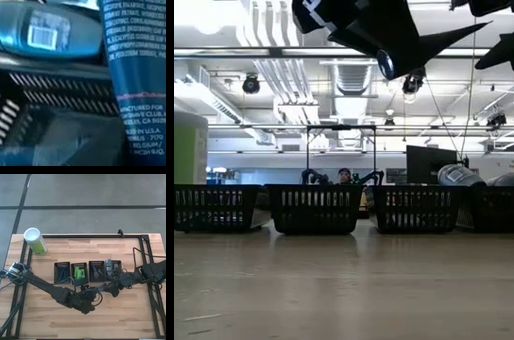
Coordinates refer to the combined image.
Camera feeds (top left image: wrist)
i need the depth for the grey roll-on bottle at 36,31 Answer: 0.294 m
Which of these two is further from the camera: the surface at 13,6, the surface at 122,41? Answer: the surface at 13,6
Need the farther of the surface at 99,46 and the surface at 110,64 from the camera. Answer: the surface at 99,46
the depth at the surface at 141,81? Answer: 0.088 m
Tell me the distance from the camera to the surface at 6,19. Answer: 0.303 m
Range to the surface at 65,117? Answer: 0.340 m
